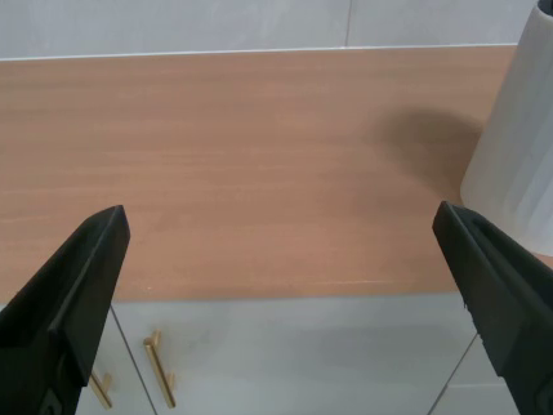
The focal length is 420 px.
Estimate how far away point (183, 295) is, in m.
0.386
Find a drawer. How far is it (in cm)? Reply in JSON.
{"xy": [310, 373], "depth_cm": 53.5}
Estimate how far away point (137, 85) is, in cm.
73.4
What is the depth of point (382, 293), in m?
0.396
